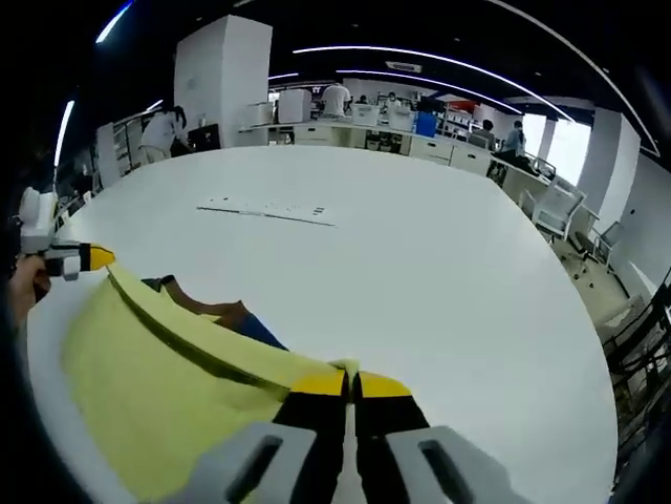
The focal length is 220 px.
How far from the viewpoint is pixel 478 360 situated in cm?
15.0

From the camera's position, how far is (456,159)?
168.3 centimetres

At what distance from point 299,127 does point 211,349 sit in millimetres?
2317

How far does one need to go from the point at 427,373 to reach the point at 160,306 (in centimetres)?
22.5

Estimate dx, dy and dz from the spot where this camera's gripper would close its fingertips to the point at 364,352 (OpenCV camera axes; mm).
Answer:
(3, 10, 34)

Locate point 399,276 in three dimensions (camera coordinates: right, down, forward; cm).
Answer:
(5.8, 1.0, 23.0)

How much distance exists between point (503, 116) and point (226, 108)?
5883mm

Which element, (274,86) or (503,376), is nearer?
(503,376)

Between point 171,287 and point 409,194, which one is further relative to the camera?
point 409,194

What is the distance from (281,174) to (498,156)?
88.12 inches

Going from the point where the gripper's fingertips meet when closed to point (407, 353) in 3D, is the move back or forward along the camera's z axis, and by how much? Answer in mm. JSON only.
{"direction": "forward", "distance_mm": 32}

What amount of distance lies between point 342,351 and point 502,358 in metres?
0.145

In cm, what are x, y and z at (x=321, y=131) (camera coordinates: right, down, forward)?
(-23.9, -133.9, 187.7)

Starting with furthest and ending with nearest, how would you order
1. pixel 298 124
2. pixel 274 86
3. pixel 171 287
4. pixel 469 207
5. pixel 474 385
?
pixel 274 86, pixel 298 124, pixel 469 207, pixel 171 287, pixel 474 385

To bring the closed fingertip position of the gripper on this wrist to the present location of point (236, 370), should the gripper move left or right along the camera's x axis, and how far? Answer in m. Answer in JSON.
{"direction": "left", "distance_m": 0.083}

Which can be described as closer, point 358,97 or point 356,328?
point 356,328

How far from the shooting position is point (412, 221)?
32.6 cm

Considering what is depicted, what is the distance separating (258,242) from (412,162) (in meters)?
0.606

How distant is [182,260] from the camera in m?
0.231

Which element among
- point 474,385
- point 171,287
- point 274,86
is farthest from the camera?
point 274,86

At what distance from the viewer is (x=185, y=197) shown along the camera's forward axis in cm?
39.0

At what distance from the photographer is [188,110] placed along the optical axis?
1.768 meters

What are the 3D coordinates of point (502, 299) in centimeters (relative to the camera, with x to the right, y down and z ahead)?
(18.0, 3.7, 20.5)

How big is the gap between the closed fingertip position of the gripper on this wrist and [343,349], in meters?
0.039

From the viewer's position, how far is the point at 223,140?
6.619 feet

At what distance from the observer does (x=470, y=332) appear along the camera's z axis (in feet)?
0.571

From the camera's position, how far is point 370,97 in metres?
4.619
